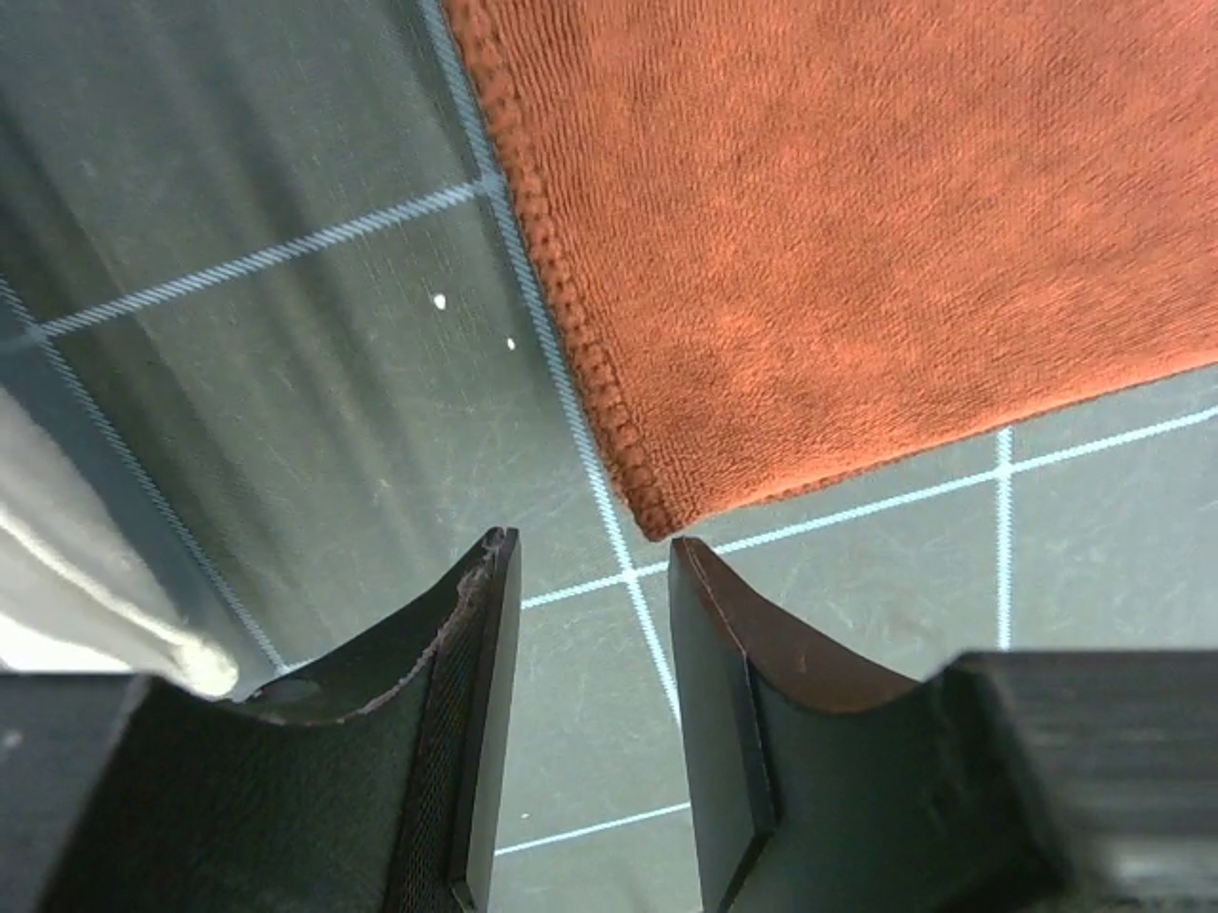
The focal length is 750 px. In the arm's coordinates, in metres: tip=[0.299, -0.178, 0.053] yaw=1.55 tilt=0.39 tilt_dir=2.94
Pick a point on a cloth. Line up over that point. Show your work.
Cloth: at (86, 607)
Spot straight below the gripper: (582, 454)
Error right in the image: about -0.104 m
Error up in the image: about -0.011 m
Image right, in the arm's axes = (cos(yaw), sin(yaw)) = (cos(1.55), sin(1.55)) = (0.021, 1.000)
Image up, in the arm's axes = (-sin(yaw), cos(yaw)) = (-1.000, 0.021)
Move = error right * image right + error up * image up = -0.104 * (0.021, 1.000) + (-0.011) * (-1.000, 0.021) = (0.009, -0.104) m
Goal = tip + move = (0.299, -0.178) + (0.009, -0.104) = (0.308, -0.282) m
Length of the move = sqrt(0.009^2 + (-0.104)^2) = 0.104 m
Lined up to begin with (within 0.02 m)? 0.104 >= 0.02, so no
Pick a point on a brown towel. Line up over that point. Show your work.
Brown towel: at (844, 236)
Spot straight below the gripper: (582, 454)
Error right in the image: about 0.051 m
Error up in the image: about 0.057 m
Image right, in the arm's axes = (cos(yaw), sin(yaw)) = (cos(1.55), sin(1.55)) = (0.021, 1.000)
Image up, in the arm's axes = (-sin(yaw), cos(yaw)) = (-1.000, 0.021)
Move = error right * image right + error up * image up = 0.051 * (0.021, 1.000) + 0.057 * (-1.000, 0.021) = (-0.056, 0.052) m
Goal = tip + move = (0.299, -0.178) + (-0.056, 0.052) = (0.243, -0.126) m
Length of the move = sqrt((-0.056)^2 + 0.052^2) = 0.076 m
Lined up to begin with (within 0.02 m)? 0.076 >= 0.02, so no
